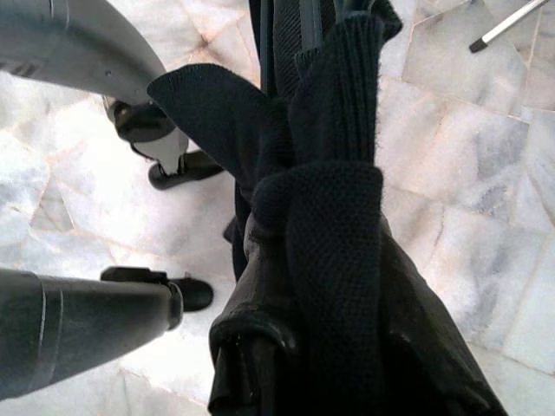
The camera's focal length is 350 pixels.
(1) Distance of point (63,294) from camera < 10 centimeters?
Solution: no
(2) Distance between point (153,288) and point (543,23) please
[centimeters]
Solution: Looks like 114.5 centimeters.
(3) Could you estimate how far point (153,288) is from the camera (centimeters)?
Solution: Approximately 38.8 centimeters.
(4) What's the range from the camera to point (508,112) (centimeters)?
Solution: It's about 86.7 centimeters away.
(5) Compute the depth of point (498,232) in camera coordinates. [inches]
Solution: Looks like 31.8 inches.
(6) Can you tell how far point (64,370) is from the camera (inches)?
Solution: 10.0 inches.
